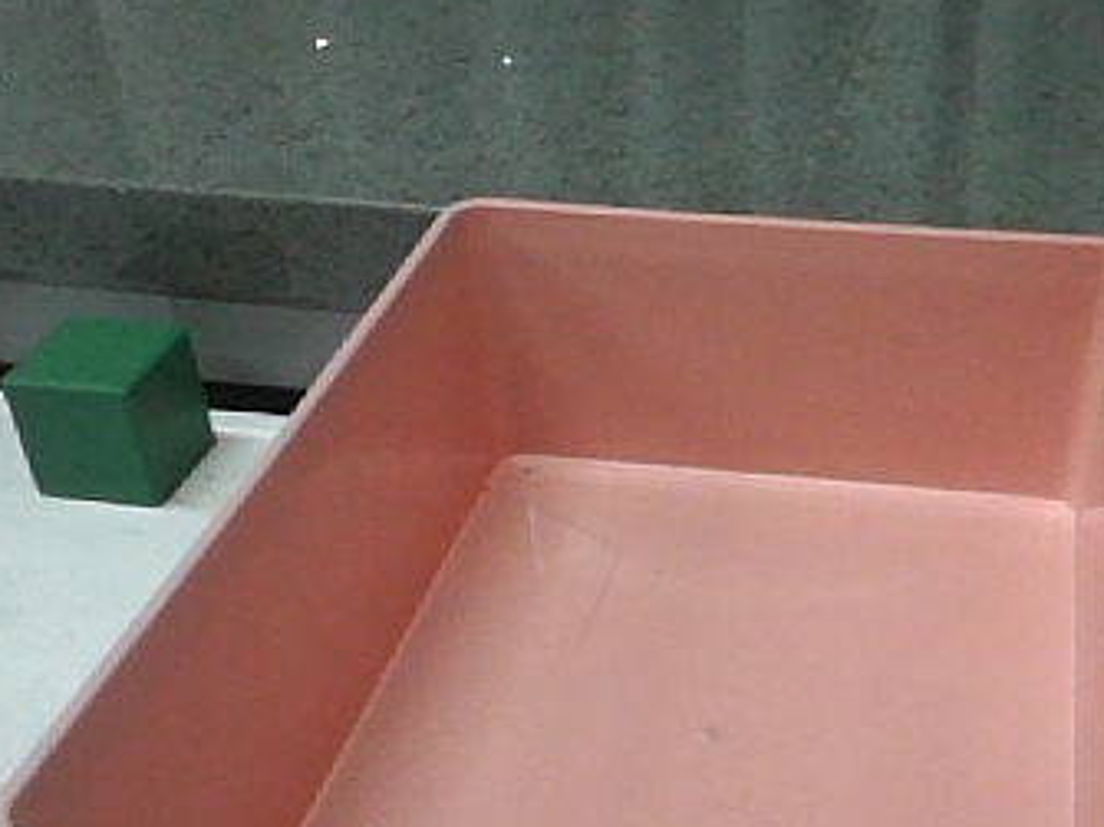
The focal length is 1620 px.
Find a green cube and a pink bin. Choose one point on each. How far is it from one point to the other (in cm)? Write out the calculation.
Green cube: pixel (107, 400), depth ≈ 57.2 cm
Pink bin: pixel (683, 565), depth ≈ 56.4 cm
Difference across the image ≈ 21.0 cm
Depth difference = 57.2 − 56.4 = 0.8 cm
Total distance = √(difference across the image² + depth difference²) = √(21.0² + 0.8²) = 21.0 cm
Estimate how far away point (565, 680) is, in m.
0.515
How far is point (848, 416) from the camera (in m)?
0.586
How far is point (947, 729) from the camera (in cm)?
49.8
